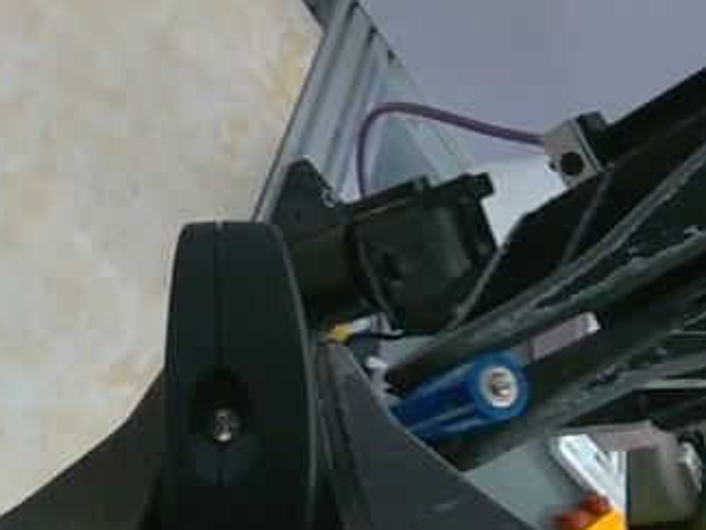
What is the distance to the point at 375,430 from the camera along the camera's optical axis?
0.114m

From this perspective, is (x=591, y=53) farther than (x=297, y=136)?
Yes

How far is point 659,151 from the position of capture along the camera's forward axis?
205 mm

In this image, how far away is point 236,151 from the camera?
0.623m

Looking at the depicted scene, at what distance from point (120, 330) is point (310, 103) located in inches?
11.17

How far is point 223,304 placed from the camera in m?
0.084

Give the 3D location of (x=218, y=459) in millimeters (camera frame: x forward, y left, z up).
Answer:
(82, 12, -17)

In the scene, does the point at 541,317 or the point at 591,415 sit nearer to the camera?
the point at 541,317

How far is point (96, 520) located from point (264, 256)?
28 millimetres

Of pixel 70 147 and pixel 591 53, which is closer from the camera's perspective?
pixel 70 147

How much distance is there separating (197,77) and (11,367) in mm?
255

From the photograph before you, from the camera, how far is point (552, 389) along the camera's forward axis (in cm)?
16.8

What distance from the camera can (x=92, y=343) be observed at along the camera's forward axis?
47.6 centimetres

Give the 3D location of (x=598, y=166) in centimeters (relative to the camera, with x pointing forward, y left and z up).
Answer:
(22.8, -5.7, 2.3)

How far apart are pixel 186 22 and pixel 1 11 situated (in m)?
0.157

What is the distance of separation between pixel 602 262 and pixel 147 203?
0.401 metres

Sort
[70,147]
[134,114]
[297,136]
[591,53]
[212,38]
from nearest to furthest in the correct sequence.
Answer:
[70,147] < [134,114] < [212,38] < [297,136] < [591,53]

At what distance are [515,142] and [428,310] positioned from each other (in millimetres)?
408

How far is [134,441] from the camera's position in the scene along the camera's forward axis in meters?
0.104

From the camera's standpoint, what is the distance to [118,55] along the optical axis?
550 millimetres

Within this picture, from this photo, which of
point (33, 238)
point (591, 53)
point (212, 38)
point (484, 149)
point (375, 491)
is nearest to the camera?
point (375, 491)

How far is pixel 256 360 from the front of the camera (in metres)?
0.083

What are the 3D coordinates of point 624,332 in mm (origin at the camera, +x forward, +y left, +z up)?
(171, -47, -12)
